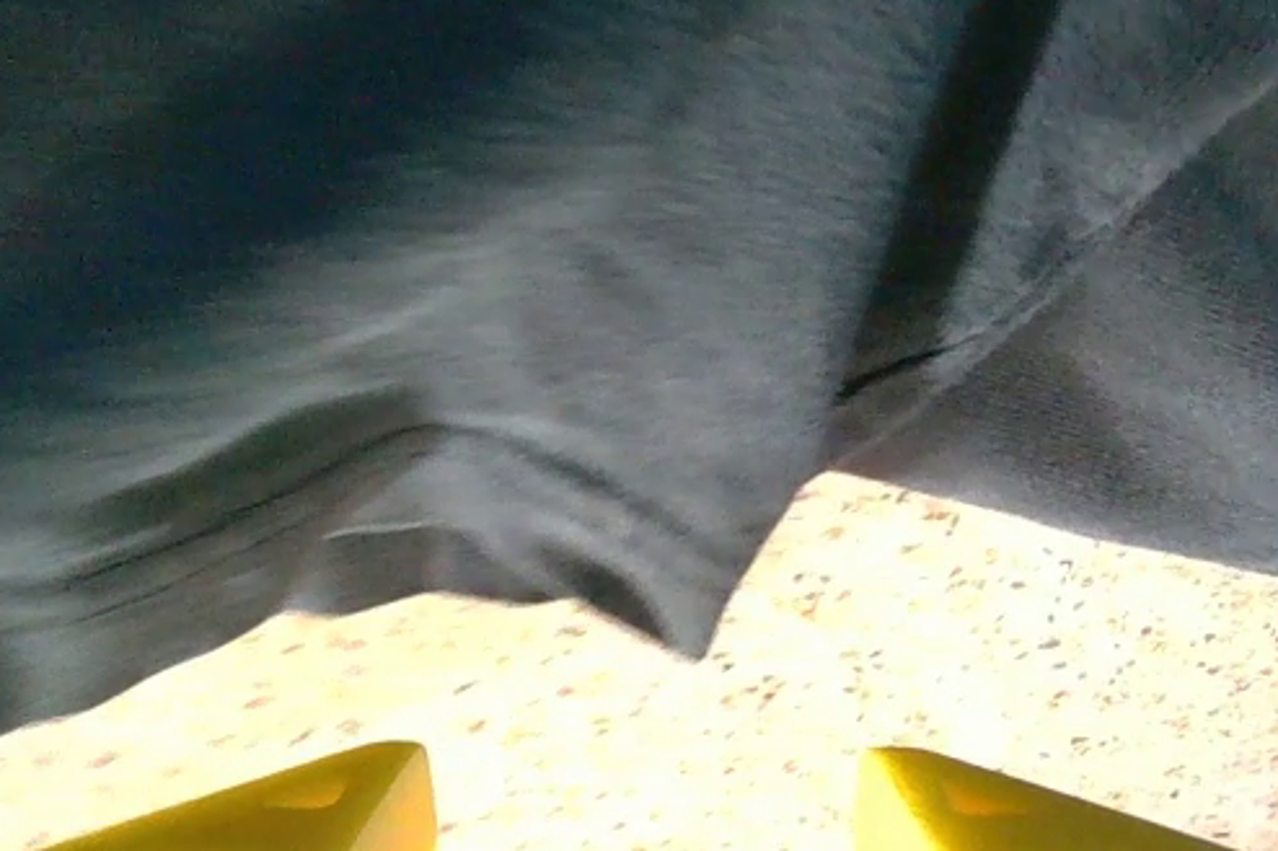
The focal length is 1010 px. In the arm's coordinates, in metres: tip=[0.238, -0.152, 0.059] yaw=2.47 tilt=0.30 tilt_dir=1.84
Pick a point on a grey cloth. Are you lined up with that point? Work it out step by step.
Grey cloth: pixel (883, 89)
Where the gripper would land: (570, 535)
Error right in the picture ≈ 0.030 m
Error up in the picture ≈ 0.052 m
Picture right, in the arm's axes = (cos(yaw), sin(yaw)) = (cos(2.47), sin(2.47)) = (-0.783, 0.622)
Picture up, in the arm's axes = (-sin(yaw), cos(yaw)) = (-0.622, -0.783)
Move = error right × picture right + error up × picture up = 0.030 × (-0.783, 0.622) + 0.052 × (-0.622, -0.783) = (-0.056, -0.022) m
New position = tip + move = (0.238, -0.152) + (-0.056, -0.022) = (0.182, -0.174) m
Length of the move = √((-0.056)² + (-0.022)²) = 0.060 m
Lined up (within 0.02 m)? 0.060 ≥ 0.02, so no
